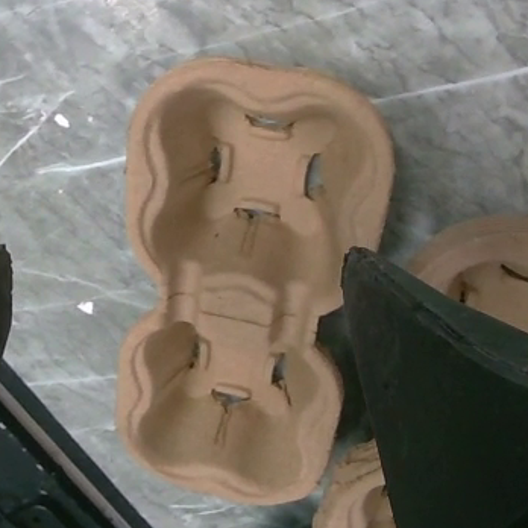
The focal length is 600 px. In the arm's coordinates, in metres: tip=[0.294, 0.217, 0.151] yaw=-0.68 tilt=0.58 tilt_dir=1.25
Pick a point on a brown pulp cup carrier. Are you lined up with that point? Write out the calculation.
Brown pulp cup carrier: pixel (258, 166)
Where the gripper would land: (254, 133)
Offset right in the image ≈ 0.003 m
Offset up in the image ≈ -0.016 m
Image right, in the arm's axes = (cos(yaw), sin(yaw)) = (cos(-0.68), sin(-0.68)) = (0.778, -0.629)
Image up, in the arm's axes = (-sin(yaw), cos(yaw)) = (0.629, 0.778)
Move = offset right * image right + offset up * image up = 0.003 * (0.778, -0.629) + (-0.016) * (0.629, 0.778) = (-0.008, -0.014) m
Target = tip + move = (0.294, 0.217) + (-0.008, -0.014) = (0.286, 0.203) m
Length of the move = sqrt((-0.008)^2 + (-0.014)^2) = 0.016 m
Lined up (within 0.02 m)? 0.016 < 0.02, so yes
